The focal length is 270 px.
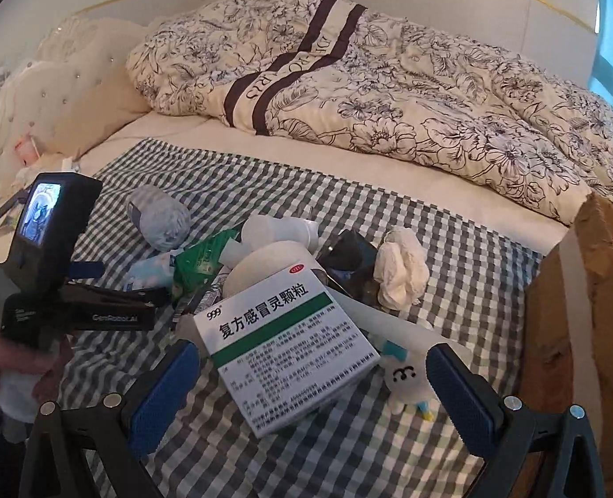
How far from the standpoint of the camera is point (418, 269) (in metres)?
0.22

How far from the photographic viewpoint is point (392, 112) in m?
0.41

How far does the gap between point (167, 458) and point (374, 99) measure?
23.04 inches

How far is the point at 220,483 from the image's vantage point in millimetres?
137

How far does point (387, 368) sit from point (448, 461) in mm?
100

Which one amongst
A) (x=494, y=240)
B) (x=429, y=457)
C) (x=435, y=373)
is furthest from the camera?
(x=494, y=240)

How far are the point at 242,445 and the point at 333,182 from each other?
0.33m

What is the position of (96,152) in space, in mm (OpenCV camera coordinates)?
(-579, -276, 550)

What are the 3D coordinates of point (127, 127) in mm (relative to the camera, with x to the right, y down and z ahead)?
(-546, -377, 641)

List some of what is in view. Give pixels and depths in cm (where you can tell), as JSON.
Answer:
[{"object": "small white toy", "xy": [408, 383], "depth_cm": 16.9}, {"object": "white-and-green medicine box", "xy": [288, 348]}, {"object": "floral duvet", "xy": [359, 87], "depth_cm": 50.1}, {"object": "cardboard box", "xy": [588, 343]}]

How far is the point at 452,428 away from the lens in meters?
0.16

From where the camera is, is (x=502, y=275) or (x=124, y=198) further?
(x=124, y=198)

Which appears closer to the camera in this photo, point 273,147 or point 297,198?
point 297,198

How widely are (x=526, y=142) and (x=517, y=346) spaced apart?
0.38 m

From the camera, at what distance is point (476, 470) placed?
0.13 meters

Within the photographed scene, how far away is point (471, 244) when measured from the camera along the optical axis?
0.29 metres

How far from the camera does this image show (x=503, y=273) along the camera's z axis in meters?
0.26

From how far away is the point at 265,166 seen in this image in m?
0.41
